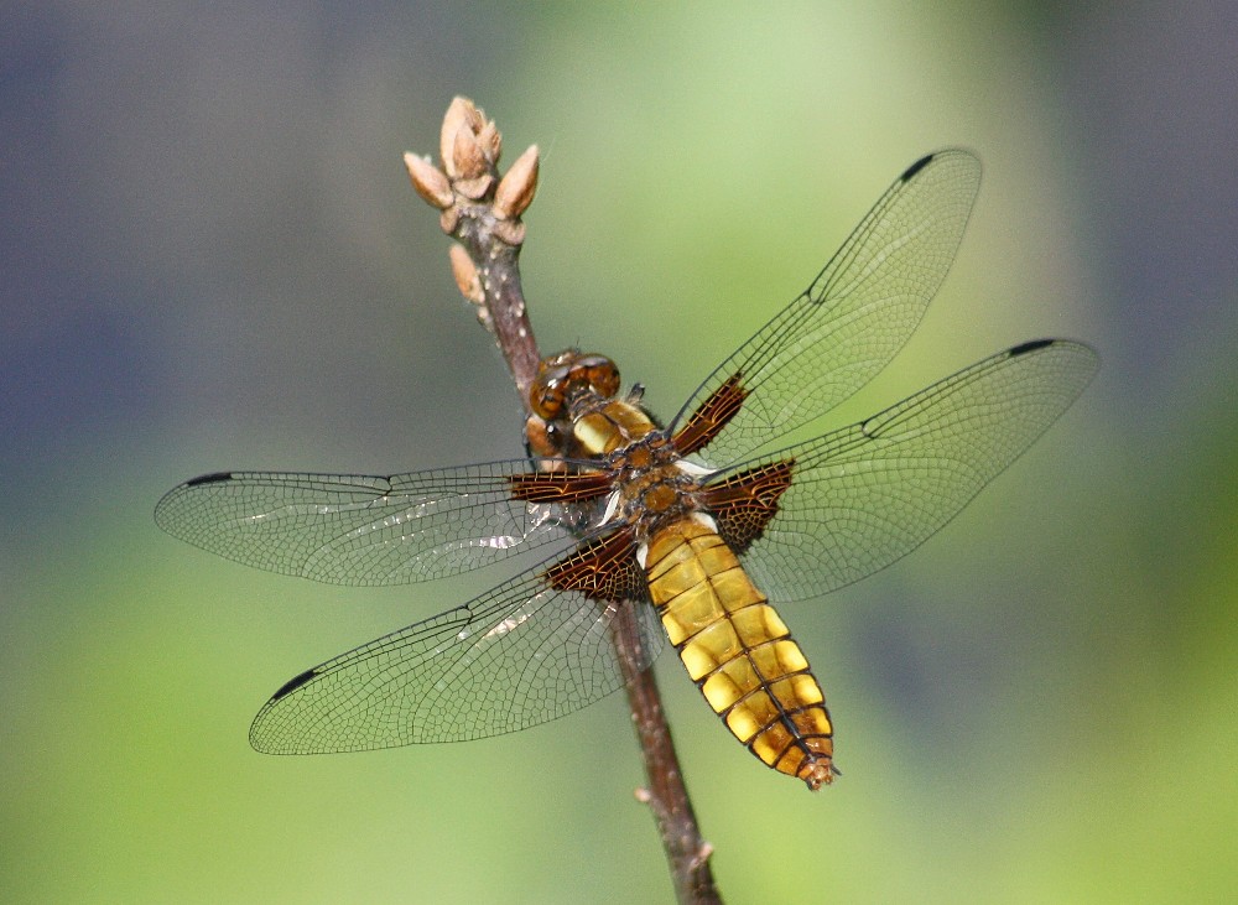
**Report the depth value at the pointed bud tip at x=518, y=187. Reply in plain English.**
Roughly 129 millimeters from the viewpoint.

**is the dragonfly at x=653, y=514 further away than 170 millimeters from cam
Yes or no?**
no

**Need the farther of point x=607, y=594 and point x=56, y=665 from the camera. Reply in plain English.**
That's point x=56, y=665.

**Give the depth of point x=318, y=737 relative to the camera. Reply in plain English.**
It's roughly 131 millimeters from the lens.

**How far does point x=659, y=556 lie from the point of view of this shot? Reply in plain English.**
It's roughly 134 millimeters from the lens.

